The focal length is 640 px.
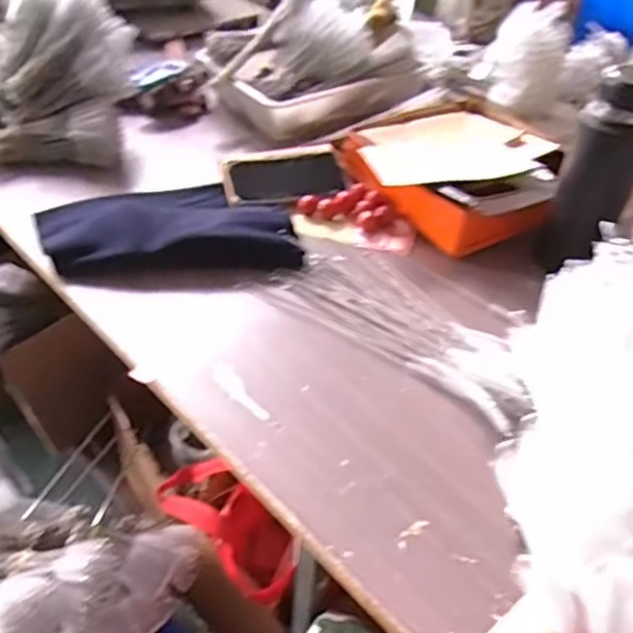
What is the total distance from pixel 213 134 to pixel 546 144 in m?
0.49

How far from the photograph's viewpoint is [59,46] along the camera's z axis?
83.8cm

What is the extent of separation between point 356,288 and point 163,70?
515 millimetres

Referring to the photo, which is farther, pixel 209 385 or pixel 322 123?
pixel 322 123

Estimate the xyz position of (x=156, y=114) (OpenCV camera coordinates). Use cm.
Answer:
(-24.8, -31.4, 99.8)

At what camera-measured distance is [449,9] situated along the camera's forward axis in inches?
50.29

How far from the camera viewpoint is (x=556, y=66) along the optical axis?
39.80 inches

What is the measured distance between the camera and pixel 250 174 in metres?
0.82

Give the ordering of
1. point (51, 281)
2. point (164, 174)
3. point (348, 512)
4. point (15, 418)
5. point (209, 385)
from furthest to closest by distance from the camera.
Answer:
point (15, 418) → point (164, 174) → point (51, 281) → point (209, 385) → point (348, 512)

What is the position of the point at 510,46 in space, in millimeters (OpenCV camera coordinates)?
(289, -401, 955)

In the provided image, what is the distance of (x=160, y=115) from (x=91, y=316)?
44.5 cm

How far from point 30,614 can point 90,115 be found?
604mm

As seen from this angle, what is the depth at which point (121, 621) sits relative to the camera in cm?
78.2

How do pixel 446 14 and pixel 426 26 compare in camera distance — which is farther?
pixel 446 14

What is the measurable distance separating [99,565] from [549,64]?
0.95 meters

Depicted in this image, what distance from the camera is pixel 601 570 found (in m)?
0.17

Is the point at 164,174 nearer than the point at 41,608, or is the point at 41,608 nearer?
the point at 41,608

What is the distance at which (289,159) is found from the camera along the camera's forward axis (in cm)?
84.5

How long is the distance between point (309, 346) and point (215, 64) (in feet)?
1.87

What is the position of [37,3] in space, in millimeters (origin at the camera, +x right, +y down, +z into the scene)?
(-367, -411, 844)

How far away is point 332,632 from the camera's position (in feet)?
2.04

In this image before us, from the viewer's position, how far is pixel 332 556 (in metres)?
0.49

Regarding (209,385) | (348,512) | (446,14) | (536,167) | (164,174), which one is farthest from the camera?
(446,14)
